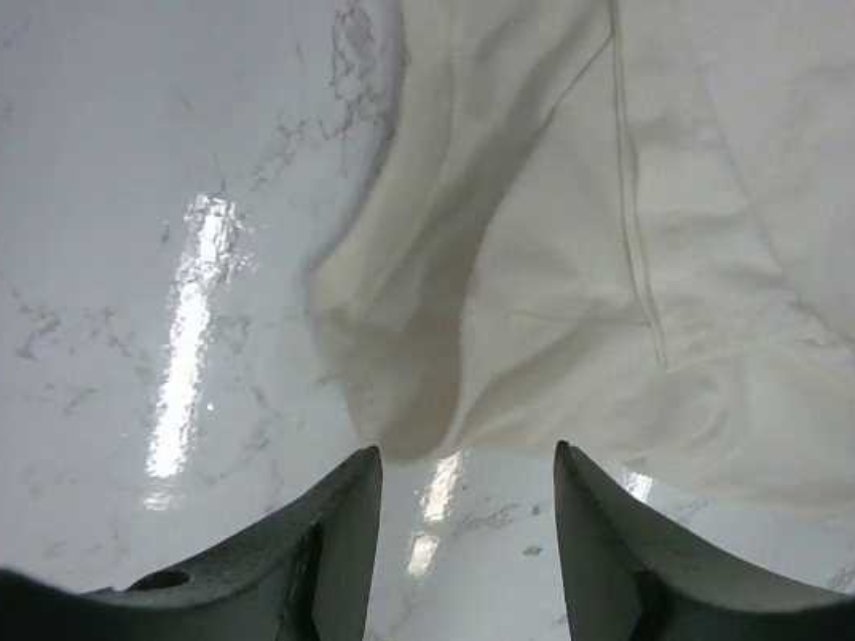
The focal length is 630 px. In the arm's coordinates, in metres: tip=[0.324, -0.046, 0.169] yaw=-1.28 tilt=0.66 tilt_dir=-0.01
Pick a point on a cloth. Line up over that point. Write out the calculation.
Cloth: at (662, 232)
Going straight down, the gripper lands at: (392, 343)
Gap right in the picture ≈ 0.137 m
Gap up in the picture ≈ 0.051 m
Picture right, in the arm's axes = (cos(yaw), sin(yaw)) = (cos(-1.28), sin(-1.28)) = (0.287, -0.958)
Picture up, in the arm's axes = (-sin(yaw), cos(yaw)) = (0.958, 0.287)
Move = gap right × picture right + gap up × picture up = 0.137 × (0.287, -0.958) + 0.051 × (0.958, 0.287) = (0.088, -0.117) m
Target = tip + move = (0.324, -0.046) + (0.088, -0.117) = (0.412, -0.163) m
Length of the move = √(0.088² + (-0.117)²) = 0.146 m
Lined up before moving (within 0.02 m)? 0.146 ≥ 0.02, so no
